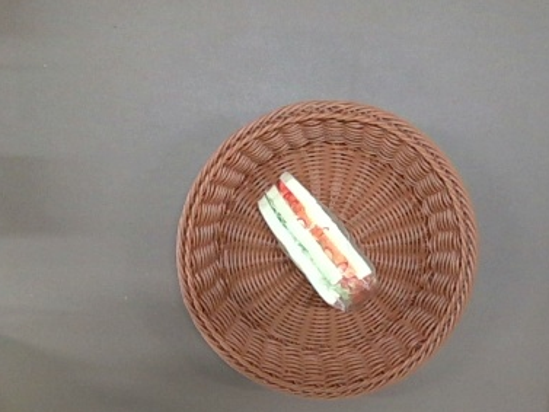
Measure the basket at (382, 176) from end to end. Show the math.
Actual span ≈ 28.9 cm
Opposite edges: (178, 250), (475, 250)
Span in pixels = 475 - 178 = 297 px
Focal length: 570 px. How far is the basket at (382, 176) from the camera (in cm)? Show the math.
Distance from the camera = focal length × actual span / span in pixels = 570 × 28.9 / 297 = 55.5 cm
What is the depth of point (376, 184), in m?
0.582
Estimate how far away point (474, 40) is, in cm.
57.0
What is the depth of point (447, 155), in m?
0.588
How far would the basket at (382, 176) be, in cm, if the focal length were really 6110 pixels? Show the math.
Distance from the camera = focal length × actual span / span in pixels = 6110 × 28.9 / 297 = 594.5 cm
